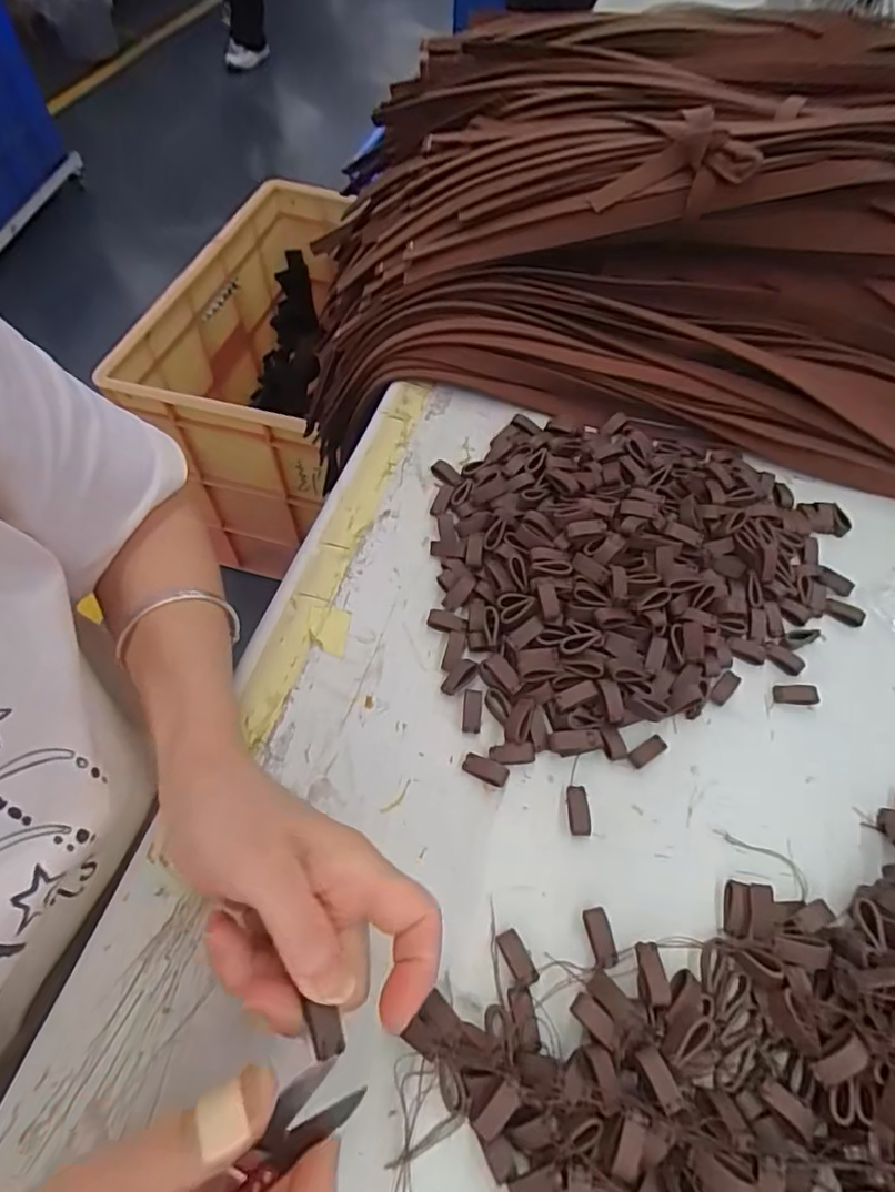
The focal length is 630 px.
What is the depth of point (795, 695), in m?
0.351
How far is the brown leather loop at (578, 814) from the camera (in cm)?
31.6
